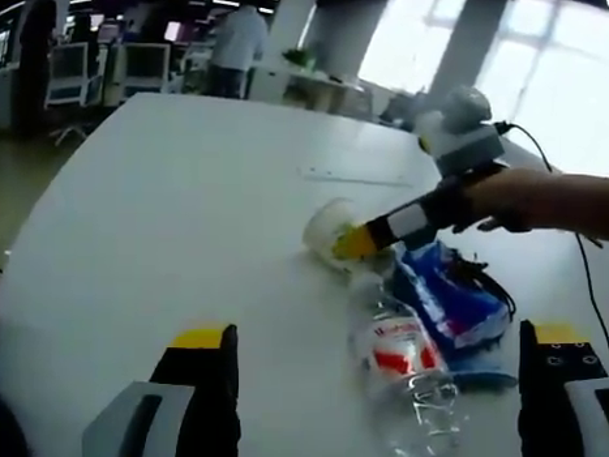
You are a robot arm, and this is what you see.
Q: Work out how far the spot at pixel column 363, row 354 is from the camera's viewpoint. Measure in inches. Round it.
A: ~7 in
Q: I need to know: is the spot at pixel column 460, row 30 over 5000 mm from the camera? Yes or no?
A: no
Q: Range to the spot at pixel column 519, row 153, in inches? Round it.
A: ~75 in
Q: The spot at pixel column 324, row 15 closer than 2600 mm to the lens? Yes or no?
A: no
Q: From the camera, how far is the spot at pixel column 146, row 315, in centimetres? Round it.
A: ~20 cm
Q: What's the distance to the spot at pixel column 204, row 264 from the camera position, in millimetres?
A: ~266 mm
